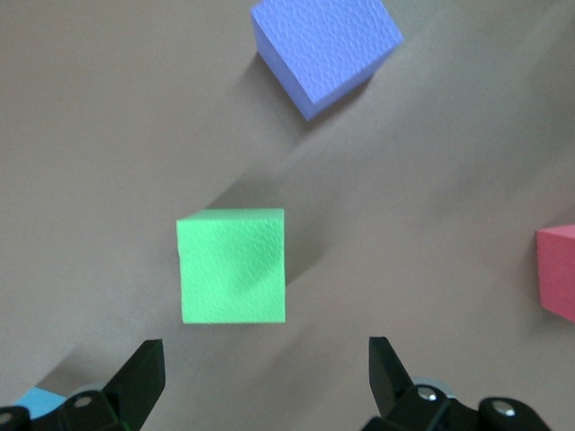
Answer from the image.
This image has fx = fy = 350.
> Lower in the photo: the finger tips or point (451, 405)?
Point (451, 405) is lower in the photo.
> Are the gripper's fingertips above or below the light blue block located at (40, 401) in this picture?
The gripper's fingertips appear above the light blue block located at (40, 401) in the picture.
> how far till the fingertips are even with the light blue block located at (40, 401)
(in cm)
It's 8.9 centimeters.
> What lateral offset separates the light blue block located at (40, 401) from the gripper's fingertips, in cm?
Should be 17.7 centimeters to the left.
